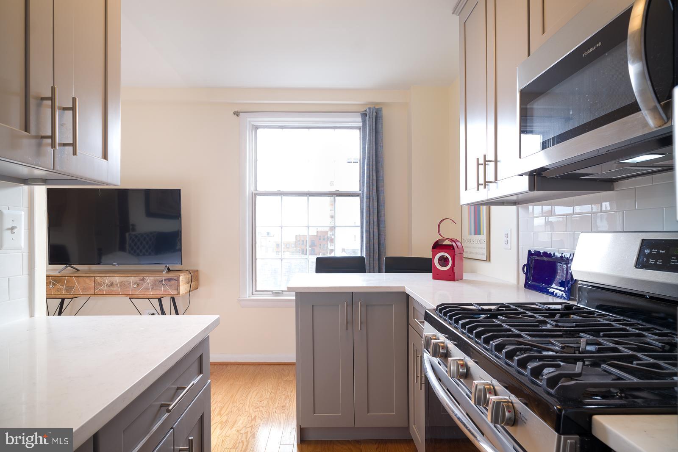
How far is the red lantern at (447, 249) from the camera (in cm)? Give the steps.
Edge pixels: (448, 217), (448, 281)
True size ≈ 39.5 cm
Apparent size = 281 − 217 = 64 px
Focal length ≈ 340 px
Depth = focal length × true size ÷ apparent size = 340 × 39.5 ÷ 64 = 209.8 cm
